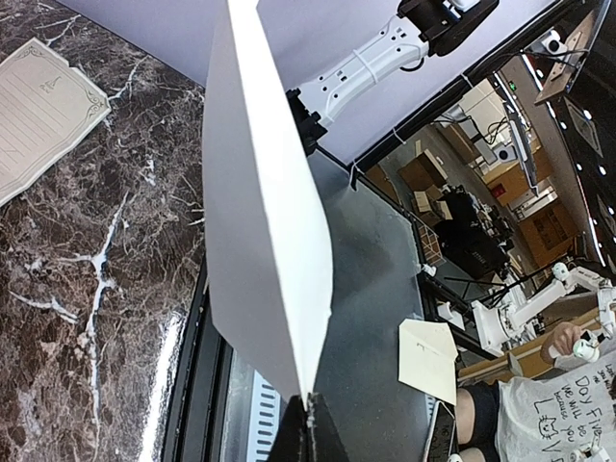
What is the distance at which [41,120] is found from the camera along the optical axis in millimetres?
304

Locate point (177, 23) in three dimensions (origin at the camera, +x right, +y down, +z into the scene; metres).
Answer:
(-0.239, -0.407, 0.526)

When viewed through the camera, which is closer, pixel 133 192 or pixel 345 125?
pixel 133 192

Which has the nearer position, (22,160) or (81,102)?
(22,160)

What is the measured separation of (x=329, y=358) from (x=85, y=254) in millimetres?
336

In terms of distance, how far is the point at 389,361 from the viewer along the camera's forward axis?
0.520m

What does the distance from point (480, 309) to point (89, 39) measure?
3.708 ft

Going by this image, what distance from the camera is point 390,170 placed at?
11.323ft

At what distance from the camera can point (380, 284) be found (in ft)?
2.051

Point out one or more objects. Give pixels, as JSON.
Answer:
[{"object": "sheet", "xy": [260, 221]}]

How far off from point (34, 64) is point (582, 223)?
5.720 m

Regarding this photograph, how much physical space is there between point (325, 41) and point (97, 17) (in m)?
0.471

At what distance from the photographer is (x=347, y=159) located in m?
0.780

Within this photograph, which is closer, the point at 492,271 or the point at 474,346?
the point at 474,346

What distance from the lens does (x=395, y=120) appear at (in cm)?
69.1

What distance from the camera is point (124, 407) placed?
237 mm

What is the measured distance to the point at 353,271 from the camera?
58.4cm

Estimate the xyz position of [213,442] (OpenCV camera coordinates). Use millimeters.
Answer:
(-85, 205, 270)
